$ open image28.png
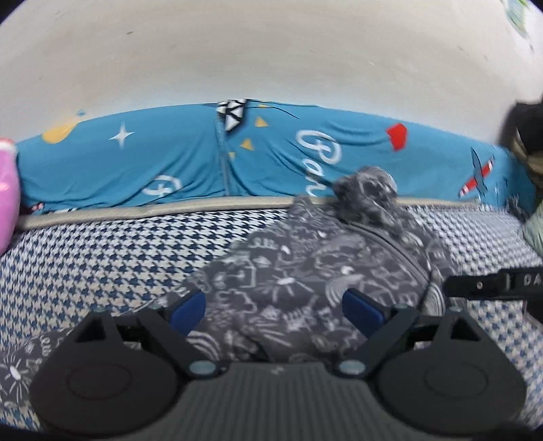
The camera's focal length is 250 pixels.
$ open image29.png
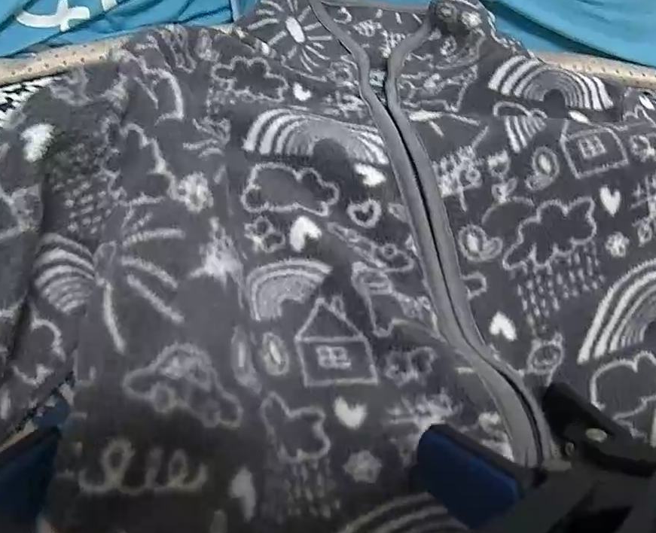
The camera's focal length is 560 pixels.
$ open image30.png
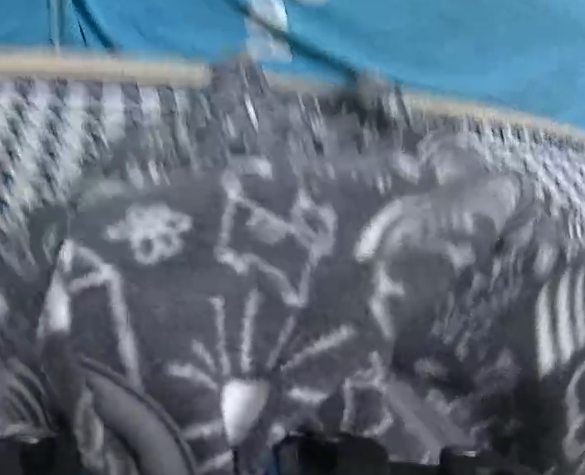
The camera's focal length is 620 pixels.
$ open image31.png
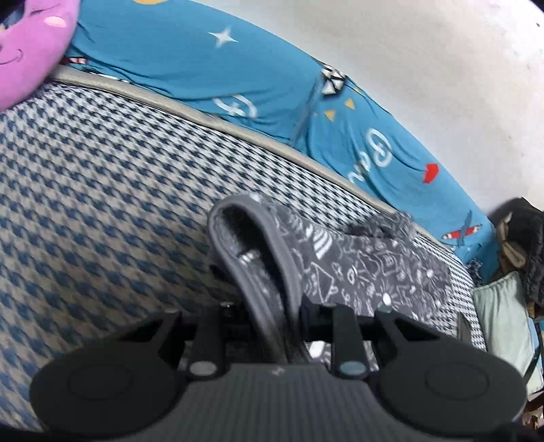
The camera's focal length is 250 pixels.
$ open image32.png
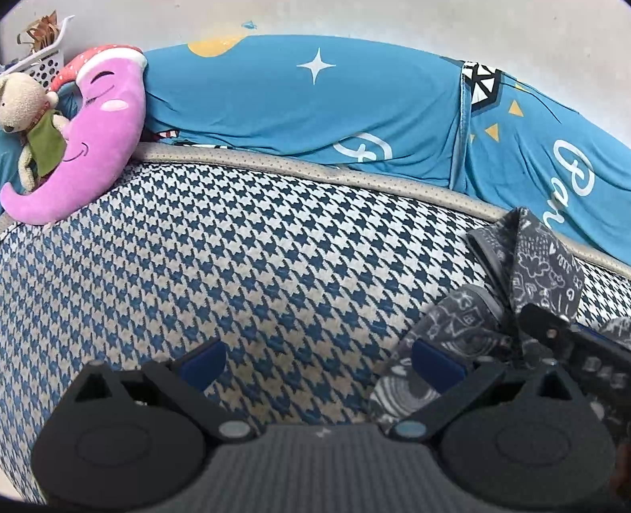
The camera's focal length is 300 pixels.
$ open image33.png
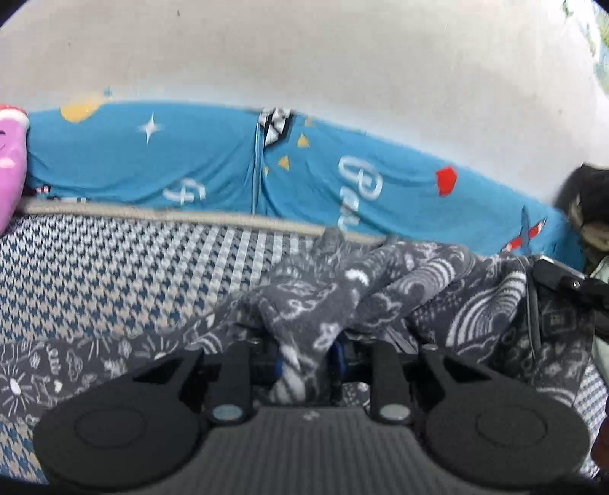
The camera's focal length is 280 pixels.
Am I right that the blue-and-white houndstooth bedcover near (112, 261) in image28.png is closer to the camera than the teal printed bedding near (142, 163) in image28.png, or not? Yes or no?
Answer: Yes
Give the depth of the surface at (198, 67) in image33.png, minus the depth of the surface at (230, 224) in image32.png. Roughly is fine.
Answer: 3 in
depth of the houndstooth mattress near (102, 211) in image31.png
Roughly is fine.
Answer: 8 in
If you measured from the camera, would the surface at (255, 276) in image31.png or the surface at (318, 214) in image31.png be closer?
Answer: The surface at (255, 276) in image31.png
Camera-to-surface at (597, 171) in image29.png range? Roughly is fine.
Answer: 9 in
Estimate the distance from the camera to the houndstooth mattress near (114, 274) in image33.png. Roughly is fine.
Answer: 12 in
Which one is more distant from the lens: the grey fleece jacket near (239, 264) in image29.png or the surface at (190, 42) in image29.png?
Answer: The surface at (190, 42) in image29.png
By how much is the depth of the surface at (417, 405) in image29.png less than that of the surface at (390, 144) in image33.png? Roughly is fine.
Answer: 11 in
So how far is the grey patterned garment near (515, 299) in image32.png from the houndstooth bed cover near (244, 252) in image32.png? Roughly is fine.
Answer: 10 in
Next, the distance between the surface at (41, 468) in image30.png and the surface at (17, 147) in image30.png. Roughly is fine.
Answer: 11 in
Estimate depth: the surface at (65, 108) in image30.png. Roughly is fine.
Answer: 15 in
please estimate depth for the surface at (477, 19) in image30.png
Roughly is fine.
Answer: 20 in
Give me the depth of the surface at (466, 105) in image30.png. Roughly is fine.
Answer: 21 in
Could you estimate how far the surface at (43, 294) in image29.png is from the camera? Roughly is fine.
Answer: 7 in
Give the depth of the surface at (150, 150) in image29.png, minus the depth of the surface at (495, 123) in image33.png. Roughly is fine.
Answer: -12 in
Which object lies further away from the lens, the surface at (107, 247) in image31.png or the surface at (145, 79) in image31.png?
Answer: The surface at (145, 79) in image31.png
